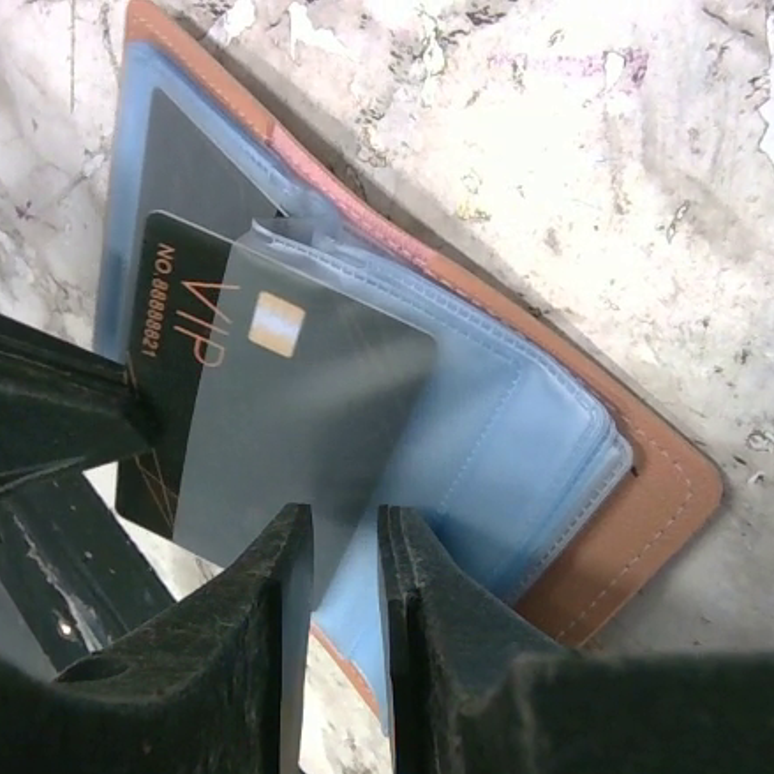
**Question:** Is the robot's tool lined up with the greyish credit card seen at <311, 385>, allowing 4.7 centimetres of error? Yes or no?
**Answer:** yes

**Question:** Along the gripper's pointing direction, would the greyish credit card seen at <311, 385> lie beyond a 3 centimetres advance? Yes or no?
**Answer:** no

**Question:** The black credit card marked VIP seen at <178, 349>: how far in front of the fingers, along the direction the hand points in centimeters?
**Answer:** 2.5 centimetres

**Question:** Could you tell me how far to the left or right the card holder seen at <619, 526> is from the fingers in centimeters?
**Answer:** 4.3 centimetres to the right

**Question:** how much do we shift the wrist sideways to center the fingers on the black credit card marked VIP seen at <178, 349>
(Unit: centimeters)
**Answer:** 3.3 centimetres to the left

